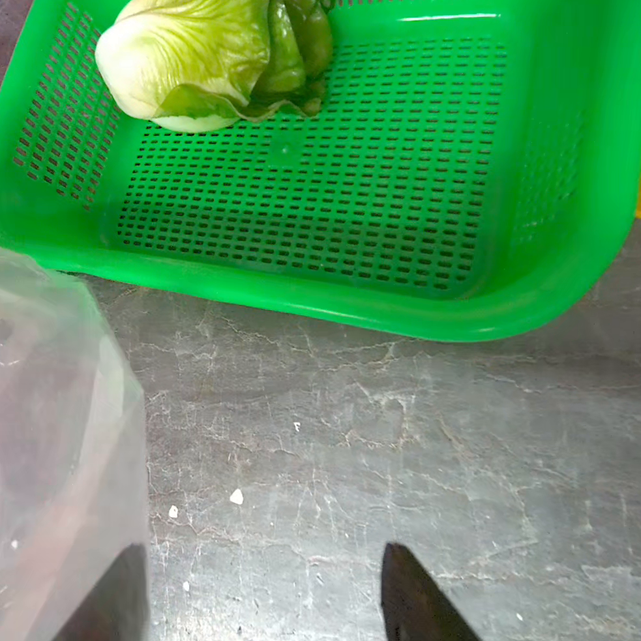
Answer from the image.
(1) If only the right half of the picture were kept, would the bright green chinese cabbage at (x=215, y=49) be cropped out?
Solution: Yes
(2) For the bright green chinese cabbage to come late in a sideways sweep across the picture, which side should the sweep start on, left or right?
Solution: Right
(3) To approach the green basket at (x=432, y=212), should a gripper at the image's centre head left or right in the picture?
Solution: Right
